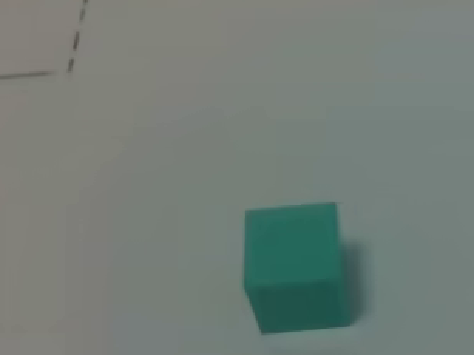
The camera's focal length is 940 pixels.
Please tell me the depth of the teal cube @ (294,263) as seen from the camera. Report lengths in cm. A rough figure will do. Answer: 39 cm
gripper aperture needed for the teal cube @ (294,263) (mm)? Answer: 41 mm
